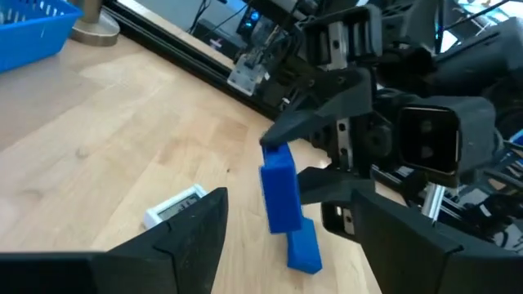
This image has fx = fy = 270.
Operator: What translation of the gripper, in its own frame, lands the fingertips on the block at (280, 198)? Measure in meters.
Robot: 0.001 m left; 0.014 m down; 0.022 m forward.
